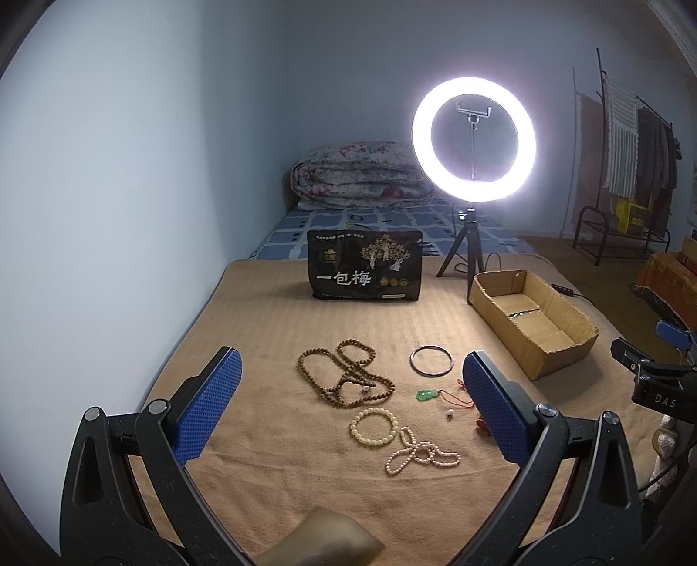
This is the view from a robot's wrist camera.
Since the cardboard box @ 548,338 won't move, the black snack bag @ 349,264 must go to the right in the image to meet it.
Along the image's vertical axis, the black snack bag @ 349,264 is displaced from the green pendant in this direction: up.
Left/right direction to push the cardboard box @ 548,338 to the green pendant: left.
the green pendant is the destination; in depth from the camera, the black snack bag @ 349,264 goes closer
